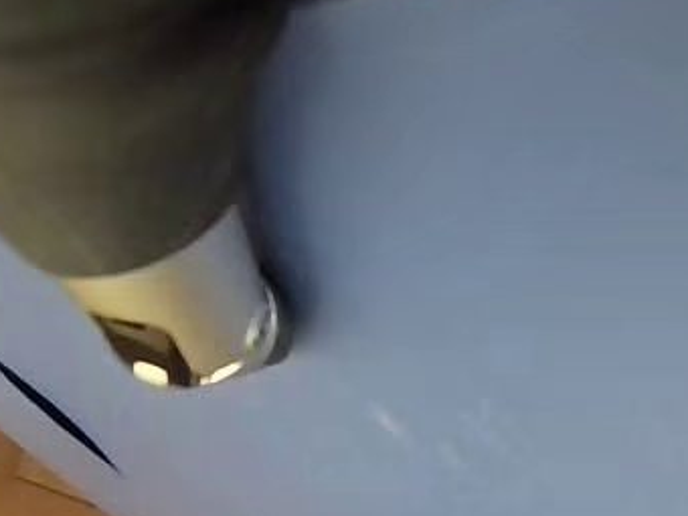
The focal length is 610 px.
[request] How far into the scene is the spot at <411, 316>, counting from the camera? (Unit: cm) Number only.
[reply] 9.8
[request] Could you tell me how far apart the spot at <120, 255> and the spot at <591, 326> really are? (Unit: cm) Number only.
[reply] 6.3
[request] Give an estimate of the distance between the spot at <478, 320> and the spot at <411, 316>. (Unit: cm) Number only.
[reply] 1.1
[request] Checking: how far is the spot at <150, 298> from my camera right now? (Unit: cm) Number only.
[reply] 8.6
[request] What's the depth to the spot at <591, 326>? (Unit: cm) Number only.
[reply] 8.6
[request] Determine the distance from the spot at <397, 294> to the spot at <150, 298>. (Unit: cm) Number only.
[reply] 3.6
[request] Quick one: depth of the spot at <569, 286>? (Unit: cm) Number only.
[reply] 8.2
